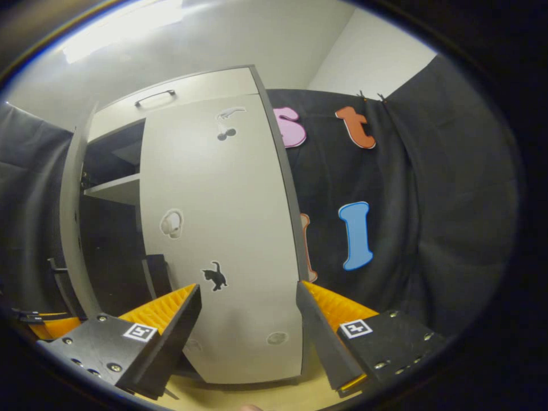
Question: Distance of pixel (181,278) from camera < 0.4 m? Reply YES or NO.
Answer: YES.

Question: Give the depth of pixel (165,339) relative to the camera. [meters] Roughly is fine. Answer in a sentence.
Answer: Measured from the camera, pixel (165,339) is 0.06 m away.

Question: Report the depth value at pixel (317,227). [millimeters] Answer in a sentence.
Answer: In camera coordinates, pixel (317,227) has a depth of 684 mm.

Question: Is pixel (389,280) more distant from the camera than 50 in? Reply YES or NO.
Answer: NO.

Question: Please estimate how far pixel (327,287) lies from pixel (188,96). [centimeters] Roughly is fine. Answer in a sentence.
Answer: Measured point to point, pixel (327,287) and pixel (188,96) are 88 cm apart.

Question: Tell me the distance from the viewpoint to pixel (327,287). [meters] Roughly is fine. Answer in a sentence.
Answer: Along the camera's viewing axis, pixel (327,287) is 0.67 m out.

